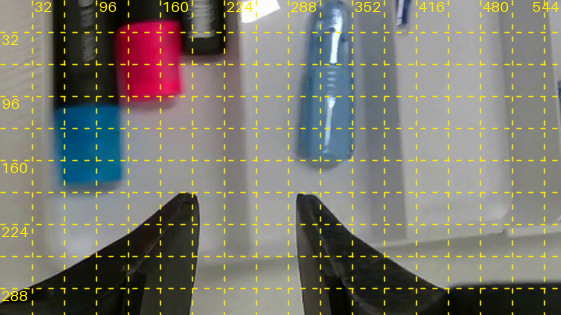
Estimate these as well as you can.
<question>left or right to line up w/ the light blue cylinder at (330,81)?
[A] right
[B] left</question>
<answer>A</answer>
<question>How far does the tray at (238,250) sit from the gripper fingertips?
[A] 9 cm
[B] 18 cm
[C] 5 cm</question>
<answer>A</answer>
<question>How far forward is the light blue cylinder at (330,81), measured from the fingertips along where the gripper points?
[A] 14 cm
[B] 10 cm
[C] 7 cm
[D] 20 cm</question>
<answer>B</answer>
